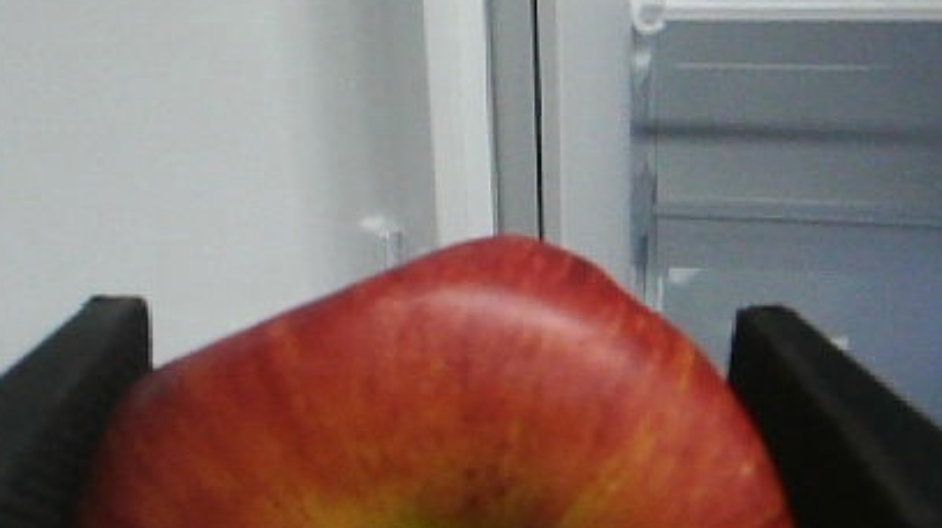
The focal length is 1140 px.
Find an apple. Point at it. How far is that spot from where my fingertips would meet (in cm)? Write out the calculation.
Where the fingertips would meet: at (450, 379), depth ~ 12.0 cm
Apple: at (461, 475), depth ~ 8.7 cm
Ahead = object depth - fingertip depth = 8.7 - 12.0 = -3.3 cm
Right of the fingertips ~ 0.1 cm
Down from the fingertips ~ -0.1 cm
Total distance = sqrt(ahead**2 + right**2 + down**2) = sqrt((-3.3)**2 + 0.1**2 + (-0.1)**2) = 3.3 cm
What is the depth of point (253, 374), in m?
0.093
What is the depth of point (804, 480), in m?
0.087
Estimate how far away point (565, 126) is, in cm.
50.5
